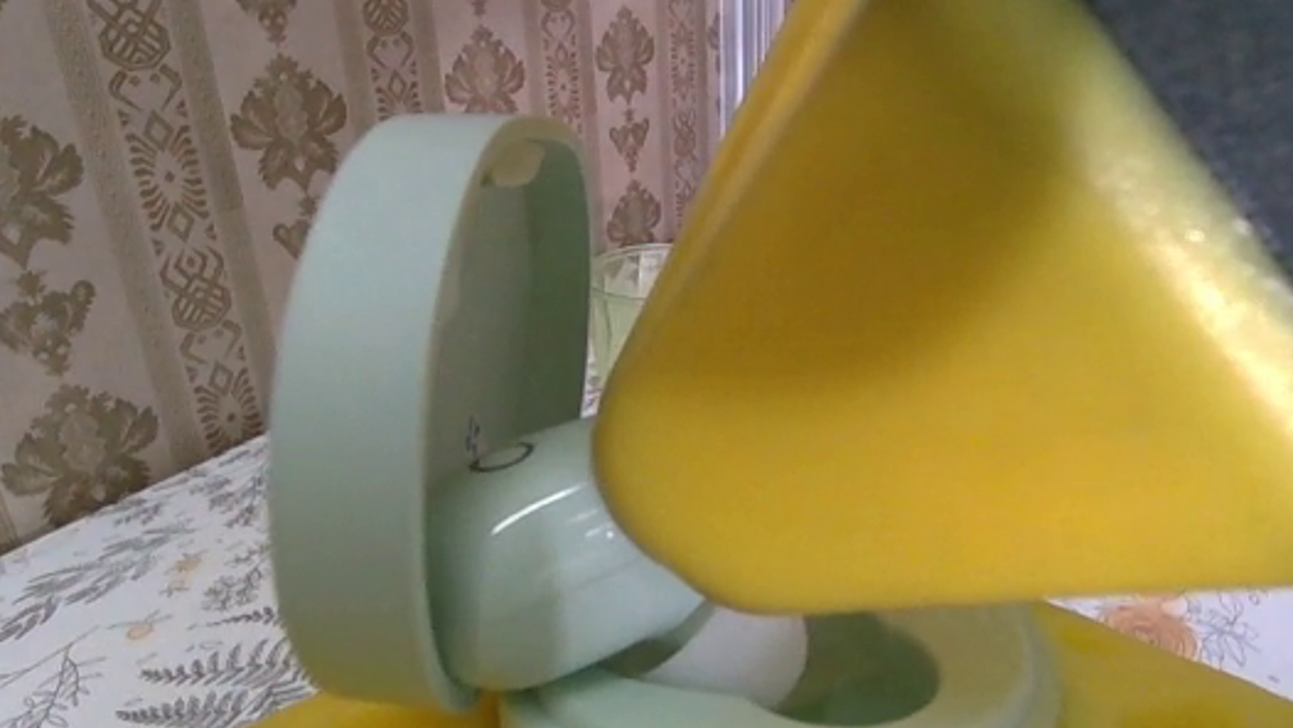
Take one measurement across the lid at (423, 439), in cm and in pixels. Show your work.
Physical size: about 3.5 cm
Opposite edges: (402, 701), (451, 115)
Size in pixels = sqrt((451 - 402)^2 + (701 - 115)^2) = 588 px
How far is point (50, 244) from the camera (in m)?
0.437
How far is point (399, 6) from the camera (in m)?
0.566
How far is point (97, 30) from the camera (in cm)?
43.6
